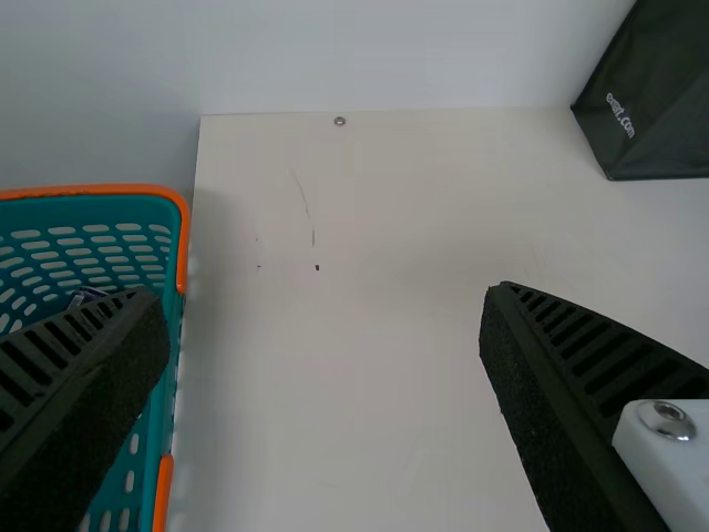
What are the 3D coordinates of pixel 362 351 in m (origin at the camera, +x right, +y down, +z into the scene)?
(0.008, 0.084, 0.392)

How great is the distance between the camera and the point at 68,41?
0.43 metres

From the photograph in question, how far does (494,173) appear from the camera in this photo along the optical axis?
506 millimetres

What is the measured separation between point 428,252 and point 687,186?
341 mm

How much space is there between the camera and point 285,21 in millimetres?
434

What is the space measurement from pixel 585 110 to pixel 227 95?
44.2cm

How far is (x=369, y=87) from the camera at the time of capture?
51.4cm

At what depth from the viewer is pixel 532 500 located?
1.120ft

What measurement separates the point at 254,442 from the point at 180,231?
18.7 cm

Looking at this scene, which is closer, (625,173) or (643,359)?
(643,359)

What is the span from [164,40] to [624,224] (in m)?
0.53

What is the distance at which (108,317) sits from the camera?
10.0 centimetres

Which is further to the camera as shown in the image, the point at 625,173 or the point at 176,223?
the point at 625,173

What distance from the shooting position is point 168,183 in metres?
0.62

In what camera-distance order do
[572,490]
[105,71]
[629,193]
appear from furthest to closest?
1. [629,193]
2. [105,71]
3. [572,490]

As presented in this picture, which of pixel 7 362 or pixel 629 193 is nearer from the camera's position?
pixel 7 362

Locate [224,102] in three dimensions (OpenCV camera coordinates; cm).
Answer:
(-15.4, -18.6, 51.0)

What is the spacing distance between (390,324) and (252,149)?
26.1 cm

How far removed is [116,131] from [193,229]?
0.20 metres

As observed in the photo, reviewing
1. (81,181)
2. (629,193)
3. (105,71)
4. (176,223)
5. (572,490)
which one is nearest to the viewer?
(572,490)

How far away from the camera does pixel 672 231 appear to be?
1.579 feet

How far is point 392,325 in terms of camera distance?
0.41 meters

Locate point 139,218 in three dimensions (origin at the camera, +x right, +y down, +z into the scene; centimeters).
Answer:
(-21.9, -4.1, 43.6)
